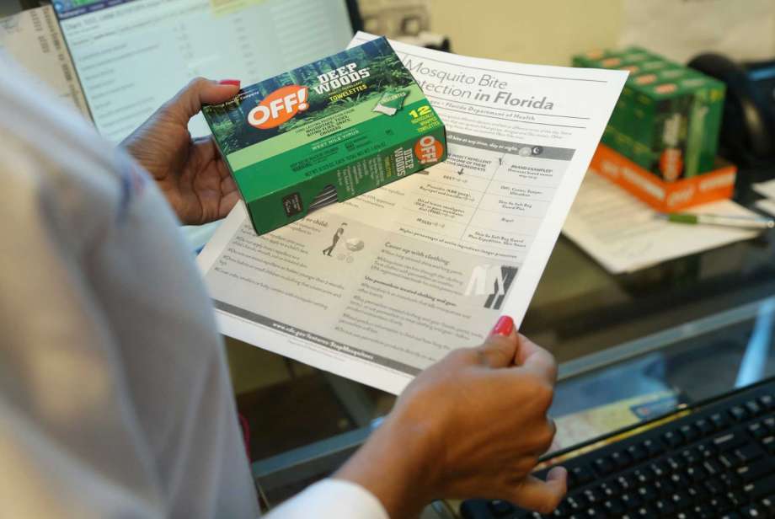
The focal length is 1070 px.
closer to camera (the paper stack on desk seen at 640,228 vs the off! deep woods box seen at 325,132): off! deep woods box
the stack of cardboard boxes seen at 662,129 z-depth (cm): 106.0
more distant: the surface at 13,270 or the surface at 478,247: surface at 478,247
